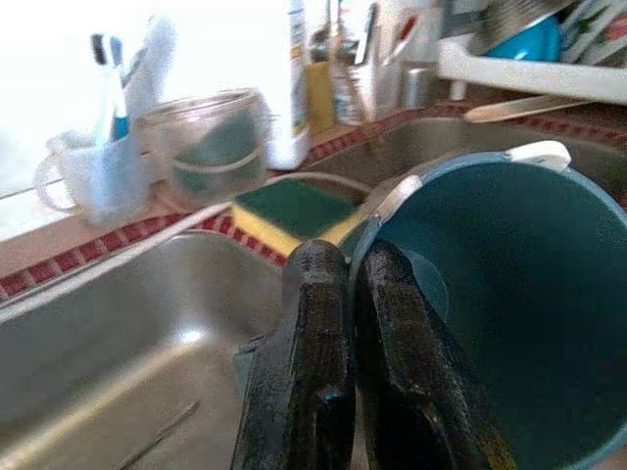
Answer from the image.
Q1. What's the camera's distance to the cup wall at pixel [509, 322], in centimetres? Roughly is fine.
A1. 12 centimetres

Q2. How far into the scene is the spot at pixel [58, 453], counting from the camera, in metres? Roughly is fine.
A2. 0.34 metres

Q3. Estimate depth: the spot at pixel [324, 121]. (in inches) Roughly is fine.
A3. 23 inches

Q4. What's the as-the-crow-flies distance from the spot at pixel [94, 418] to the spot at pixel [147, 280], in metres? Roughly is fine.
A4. 0.14 metres

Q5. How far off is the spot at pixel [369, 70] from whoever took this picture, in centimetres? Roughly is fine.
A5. 56 centimetres

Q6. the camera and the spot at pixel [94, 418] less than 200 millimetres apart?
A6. No

